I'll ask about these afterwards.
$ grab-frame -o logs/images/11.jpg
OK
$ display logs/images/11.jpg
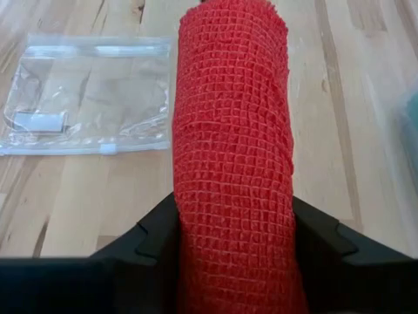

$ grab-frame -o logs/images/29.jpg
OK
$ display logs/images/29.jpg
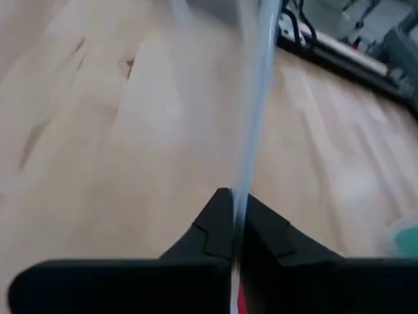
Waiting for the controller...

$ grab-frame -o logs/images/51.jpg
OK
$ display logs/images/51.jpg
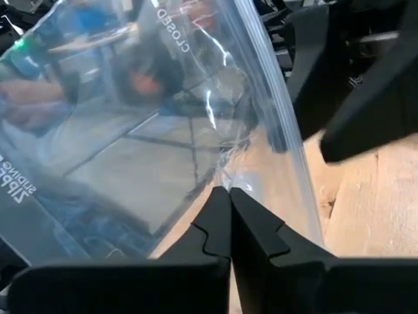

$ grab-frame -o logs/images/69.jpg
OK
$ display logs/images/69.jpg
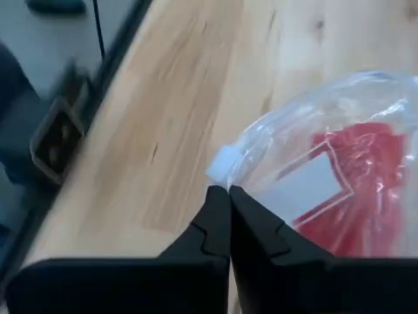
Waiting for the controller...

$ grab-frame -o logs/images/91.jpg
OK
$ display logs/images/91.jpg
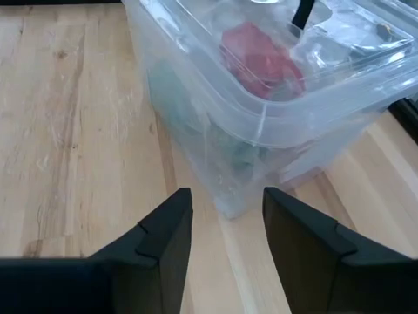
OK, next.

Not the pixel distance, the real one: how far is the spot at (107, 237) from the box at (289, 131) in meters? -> 0.180 m.
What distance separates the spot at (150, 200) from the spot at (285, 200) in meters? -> 0.199 m.
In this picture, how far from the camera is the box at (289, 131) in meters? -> 0.161 m.
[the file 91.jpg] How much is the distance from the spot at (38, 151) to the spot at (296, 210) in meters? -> 0.294 m.
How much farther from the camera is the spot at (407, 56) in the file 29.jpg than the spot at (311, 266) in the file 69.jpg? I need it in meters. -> 1.463 m.
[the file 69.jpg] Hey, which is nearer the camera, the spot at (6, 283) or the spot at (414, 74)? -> The spot at (6, 283).
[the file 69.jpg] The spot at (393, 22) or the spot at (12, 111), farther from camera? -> The spot at (393, 22).
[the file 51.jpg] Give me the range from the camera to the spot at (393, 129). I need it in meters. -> 0.108 m.
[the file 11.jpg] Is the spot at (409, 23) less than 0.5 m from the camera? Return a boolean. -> True
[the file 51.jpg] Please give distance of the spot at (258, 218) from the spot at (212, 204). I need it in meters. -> 0.016 m.
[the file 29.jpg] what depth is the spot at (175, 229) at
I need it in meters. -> 0.197 m.
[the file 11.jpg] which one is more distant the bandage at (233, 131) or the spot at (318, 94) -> The spot at (318, 94).
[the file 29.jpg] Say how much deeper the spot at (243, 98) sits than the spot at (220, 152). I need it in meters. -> 0.076 m.
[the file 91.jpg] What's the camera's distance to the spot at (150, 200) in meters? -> 0.271 m.
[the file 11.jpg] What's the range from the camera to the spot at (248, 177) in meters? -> 0.079 m.
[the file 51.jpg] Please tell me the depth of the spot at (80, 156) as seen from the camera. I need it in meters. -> 0.100 m.
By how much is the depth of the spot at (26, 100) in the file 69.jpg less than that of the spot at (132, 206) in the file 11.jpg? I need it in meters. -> 0.070 m.
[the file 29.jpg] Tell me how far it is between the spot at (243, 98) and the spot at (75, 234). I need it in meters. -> 0.246 m.
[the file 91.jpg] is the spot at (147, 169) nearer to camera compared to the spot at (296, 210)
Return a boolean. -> False
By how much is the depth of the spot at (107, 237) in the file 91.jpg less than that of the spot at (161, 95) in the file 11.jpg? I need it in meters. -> 0.046 m.
